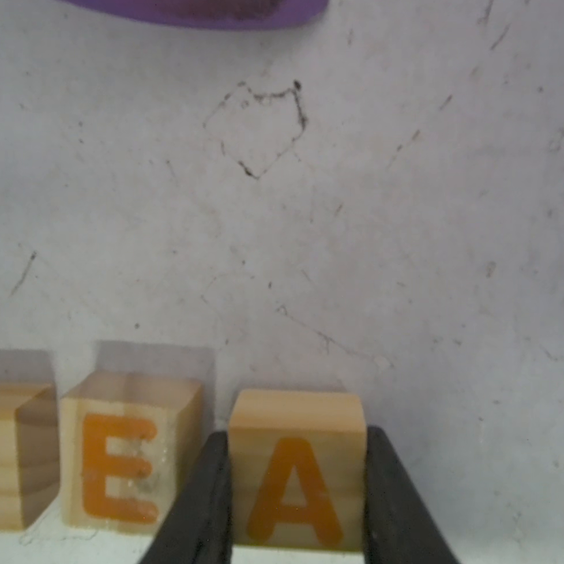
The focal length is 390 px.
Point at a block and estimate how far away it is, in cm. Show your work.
Pixel: (293, 467)
Edge pixels: (232, 467), (364, 472)
Size in the image = √((364 − 232)² + (472 − 467)²) = 132 px
Real size ≈ 2.9 cm
Depth = focal length × real size ÷ size in the image = 390 × 2.9 ÷ 132 = 8.6 cm
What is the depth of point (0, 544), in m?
0.112
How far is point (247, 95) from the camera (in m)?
0.096
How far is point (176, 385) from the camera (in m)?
0.100
